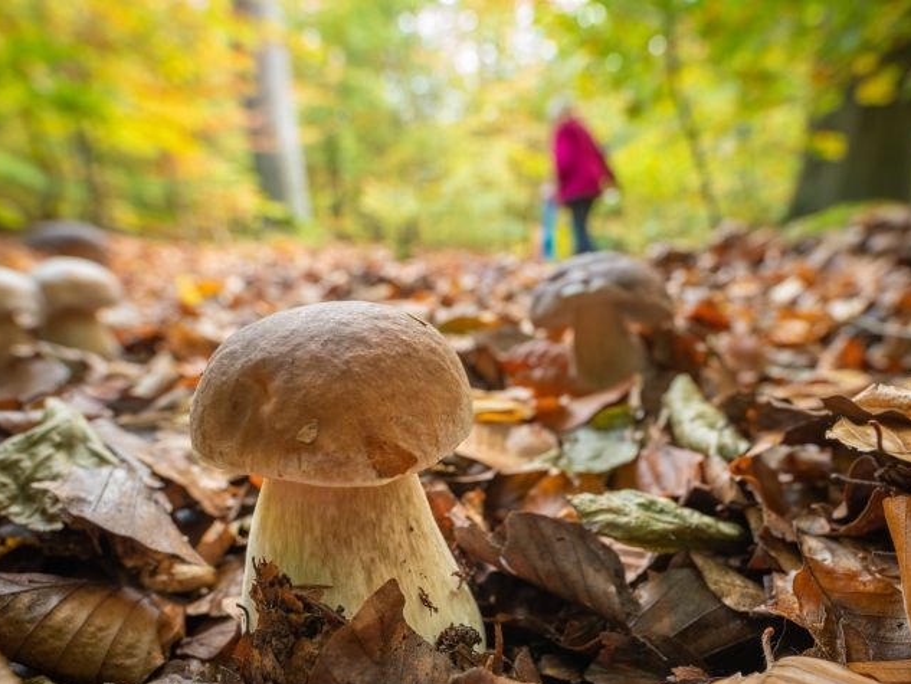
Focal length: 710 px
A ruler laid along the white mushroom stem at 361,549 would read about 7.7 cm.
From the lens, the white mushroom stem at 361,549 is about 23.2 cm away.
